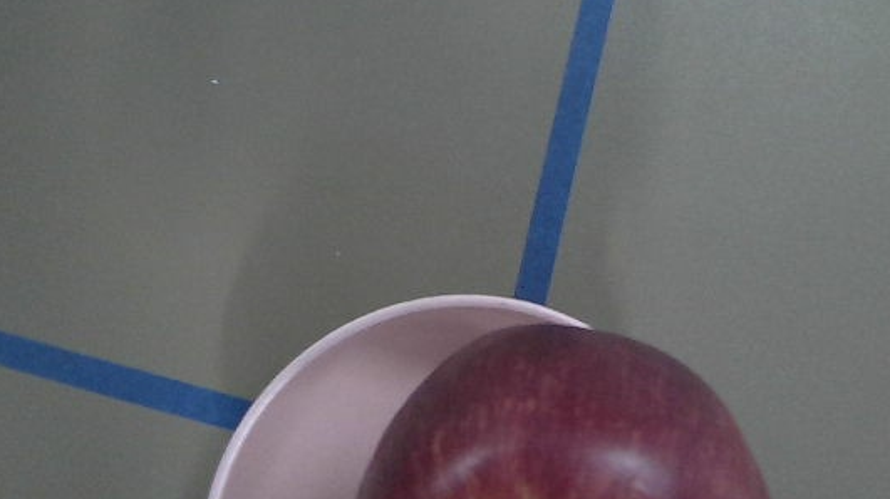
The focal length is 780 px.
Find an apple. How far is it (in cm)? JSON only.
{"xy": [552, 432], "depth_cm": 14.5}
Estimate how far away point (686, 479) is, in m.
0.144
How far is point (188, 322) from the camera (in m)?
0.241
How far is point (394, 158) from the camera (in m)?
0.246
